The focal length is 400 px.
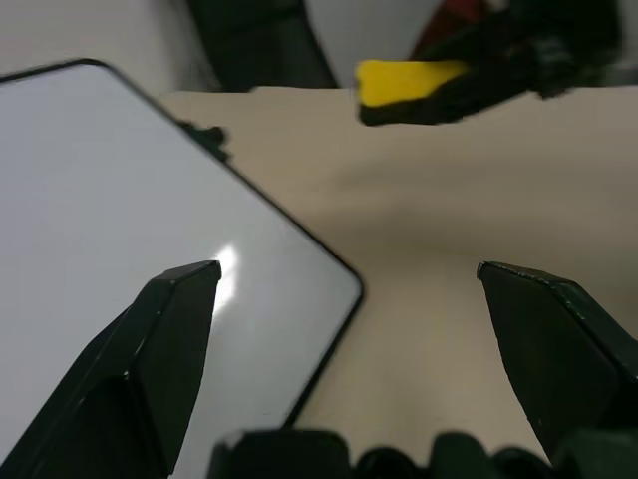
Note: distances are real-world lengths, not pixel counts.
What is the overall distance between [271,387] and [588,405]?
0.374 ft

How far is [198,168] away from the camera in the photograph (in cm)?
20.3

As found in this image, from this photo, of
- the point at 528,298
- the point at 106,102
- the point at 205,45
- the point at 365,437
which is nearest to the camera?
the point at 528,298

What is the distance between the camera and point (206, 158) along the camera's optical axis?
0.687 feet

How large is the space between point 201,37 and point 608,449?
3.008 ft

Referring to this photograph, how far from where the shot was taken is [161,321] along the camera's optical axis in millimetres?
67

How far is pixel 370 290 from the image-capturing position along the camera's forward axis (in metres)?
0.21

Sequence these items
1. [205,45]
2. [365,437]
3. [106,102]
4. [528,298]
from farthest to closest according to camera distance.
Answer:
[205,45], [106,102], [365,437], [528,298]

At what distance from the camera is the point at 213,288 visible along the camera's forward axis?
0.10 metres

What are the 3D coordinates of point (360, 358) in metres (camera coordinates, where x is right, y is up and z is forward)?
(0.019, -0.054, 0.181)

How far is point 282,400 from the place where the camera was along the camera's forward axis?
0.502 ft

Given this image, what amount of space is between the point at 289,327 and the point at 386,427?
56 millimetres

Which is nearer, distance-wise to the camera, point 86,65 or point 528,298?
point 528,298

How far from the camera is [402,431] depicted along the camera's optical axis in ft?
0.50

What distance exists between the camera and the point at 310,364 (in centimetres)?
16.7

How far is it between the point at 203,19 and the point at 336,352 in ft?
2.73

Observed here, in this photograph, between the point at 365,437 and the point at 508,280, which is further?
the point at 365,437

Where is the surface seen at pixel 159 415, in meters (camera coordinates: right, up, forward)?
(-0.027, -0.029, 0.065)

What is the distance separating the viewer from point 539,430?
0.08 metres

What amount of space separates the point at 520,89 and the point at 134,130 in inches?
7.58

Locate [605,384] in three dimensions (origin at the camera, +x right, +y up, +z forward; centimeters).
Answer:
(4.4, -2.2, 6.0)

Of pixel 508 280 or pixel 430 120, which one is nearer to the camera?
pixel 508 280

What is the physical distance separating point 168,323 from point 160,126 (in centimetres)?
16.9
